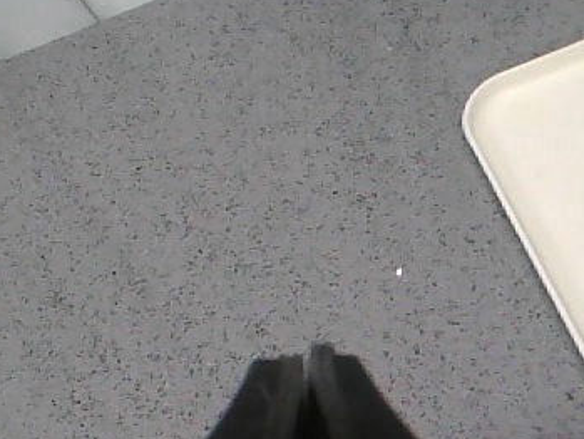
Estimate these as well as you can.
<question>How far is point (330,131) from where the picture was taken?
A) 24.6 cm
B) 51.2 cm</question>
<answer>B)</answer>
<question>How far does point (56,12) lie from the point of view of this shot?
A) 37.1 cm
B) 61.6 cm</question>
<answer>B)</answer>
<question>What's the camera depth reading for point (29,426)?
A) 45.9 cm
B) 93.2 cm
C) 22.6 cm
D) 189.1 cm</question>
<answer>A)</answer>
<question>Guess how far point (139,367) is from the lens.
A) 90.2 cm
B) 23.3 cm
C) 45.8 cm</question>
<answer>C)</answer>
